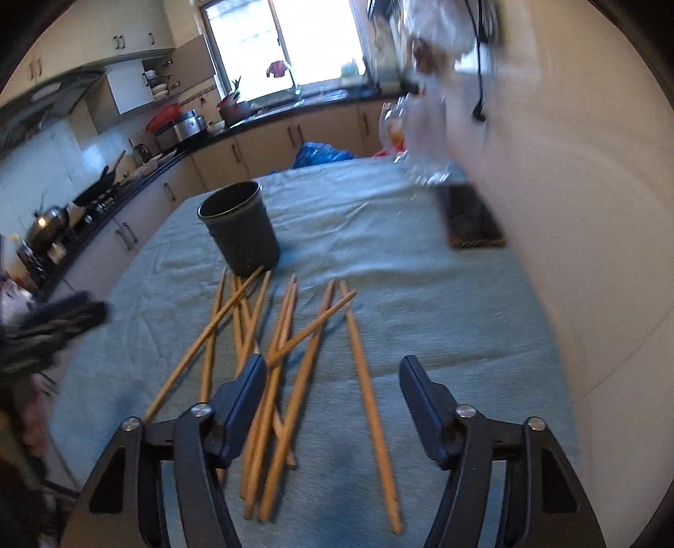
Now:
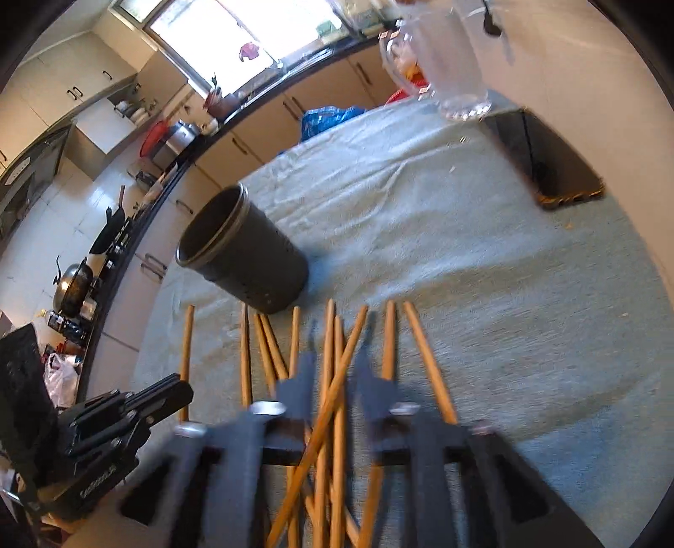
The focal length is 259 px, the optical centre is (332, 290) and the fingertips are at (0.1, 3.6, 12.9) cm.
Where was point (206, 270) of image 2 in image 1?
[214, 228]
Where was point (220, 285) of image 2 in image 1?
[218, 242]
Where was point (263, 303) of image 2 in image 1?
[243, 268]
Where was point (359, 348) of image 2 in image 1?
[305, 304]
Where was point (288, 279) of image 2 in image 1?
[265, 257]
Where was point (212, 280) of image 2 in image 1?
[213, 237]
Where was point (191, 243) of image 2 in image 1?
[212, 207]
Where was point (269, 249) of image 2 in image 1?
[261, 232]
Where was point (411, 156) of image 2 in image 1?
[373, 199]
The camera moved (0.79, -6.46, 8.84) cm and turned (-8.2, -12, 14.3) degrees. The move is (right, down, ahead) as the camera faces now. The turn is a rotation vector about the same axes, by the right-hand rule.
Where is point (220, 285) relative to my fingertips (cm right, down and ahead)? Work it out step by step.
Match in image 1: (218, 242)
Lens distortion: small
Without the rotation = (218, 242) rotated by (8.2, 12, -14.3) degrees = (263, 230)
Disparity in y = 230 − 285 = -55 px
Pixels from centre = 230 − 290 = -60 px
Depth = (focal length × move down − pixels from centre × move ahead) / disparity = (259 × (-6.46) − (-60) × 8.84) / (-55) = (-1673.14 − (-530.4)) / (-55) = -1142.74 / (-55) = 20.8 cm
Right of the camera ≈ -9.6 cm
Down from the camera ≈ -0.5 cm
From the fingertips = (right, down, depth) − fingertips = (-9.6, -0.5, 20.8) − (0.1, 3.6, 12.9) = (-9.7, -4.1, 7.9) cm
Between the fingers? no
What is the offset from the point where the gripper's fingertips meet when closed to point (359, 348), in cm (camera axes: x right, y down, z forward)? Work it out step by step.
Match in image 1: (305, 304)
Lens distortion: small
Without the rotation = (305, 304) rotated by (8.2, 12, -14.3) degrees = (359, 267)
Disparity in y = 267 − 348 = -81 px
Pixels from centre = 267 − 290 = -23 px
Depth = (focal length × move down − pixels from centre × move ahead) / disparity = (259 × (-6.46) − (-23) × 8.84) / (-81) = (-1673.14 − (-203.32)) / (-81) = -1469.82 / (-81) = 18.1 cm
Right of the camera = (x − centre x) × depth / focal length = (359 − 332) × 18.1 / 259 = 1.9 cm
Down from the camera = (y − centre y) × depth / focal length = (348 − 290) × 18.1 / 259 = 4.1 cm
From the fingertips = (right, down, depth) − fingertips = (1.9, 4.1, 18.1) − (0.1, 3.6, 12.9) = (1.8, 0.5, 5.2) cm
Between the fingers? no
